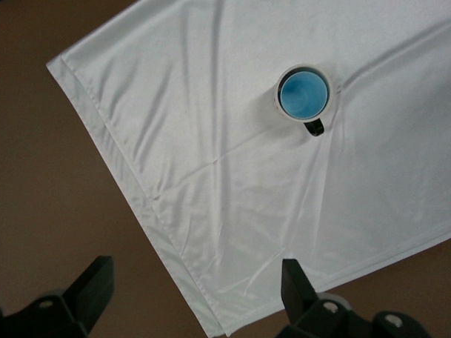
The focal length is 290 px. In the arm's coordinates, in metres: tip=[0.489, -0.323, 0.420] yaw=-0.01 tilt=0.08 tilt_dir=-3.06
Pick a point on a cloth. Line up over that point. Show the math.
Cloth: pixel (232, 191)
Spot straight below the gripper: (228, 173)
Offset right in the picture ~ 0.008 m
Offset up in the picture ~ -0.037 m
Picture right, in the arm's axes = (cos(yaw), sin(yaw)) = (cos(-0.01), sin(-0.01)) = (1.000, -0.010)
Picture up, in the arm's axes = (-sin(yaw), cos(yaw)) = (0.010, 1.000)
Move = offset right * picture right + offset up * picture up = 0.008 * (1.000, -0.010) + (-0.037) * (0.010, 1.000) = (0.008, -0.037) m
Goal = tip + move = (0.489, -0.323) + (0.008, -0.037) = (0.497, -0.360) m
Distance to move = sqrt(0.008**2 + (-0.037)**2) = 0.038 m
Lined up already (within 0.02 m)? 0.038 >= 0.02, so no
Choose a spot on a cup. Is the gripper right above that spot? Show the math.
Cup: pixel (303, 89)
Spot straight below the gripper: (228, 173)
Offset right in the picture ~ 0.142 m
Offset up in the picture ~ 0.158 m
Picture right, in the arm's axes = (cos(yaw), sin(yaw)) = (cos(-0.01), sin(-0.01)) = (1.000, -0.010)
Picture up, in the arm's axes = (-sin(yaw), cos(yaw)) = (0.010, 1.000)
Move = offset right * picture right + offset up * picture up = 0.142 * (1.000, -0.010) + 0.158 * (0.010, 1.000) = (0.144, 0.157) m
Goal = tip + move = (0.489, -0.323) + (0.144, 0.157) = (0.633, -0.166) m
Distance to move = sqrt(0.144**2 + 0.157**2) = 0.213 m
Lined up (within 0.02 m)? 0.213 >= 0.02, so no
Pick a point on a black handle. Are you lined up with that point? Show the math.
Black handle: pixel (315, 127)
Spot straight below the gripper: (228, 173)
Offset right in the picture ~ 0.158 m
Offset up in the picture ~ 0.090 m
Picture right, in the arm's axes = (cos(yaw), sin(yaw)) = (cos(-0.01), sin(-0.01)) = (1.000, -0.010)
Picture up, in the arm's axes = (-sin(yaw), cos(yaw)) = (0.010, 1.000)
Move = offset right * picture right + offset up * picture up = 0.158 * (1.000, -0.010) + 0.090 * (0.010, 1.000) = (0.159, 0.088) m
Goal = tip + move = (0.489, -0.323) + (0.159, 0.088) = (0.648, -0.235) m
Distance to move = sqrt(0.159**2 + 0.088**2) = 0.182 m
Lined up (within 0.02 m)? 0.182 >= 0.02, so no
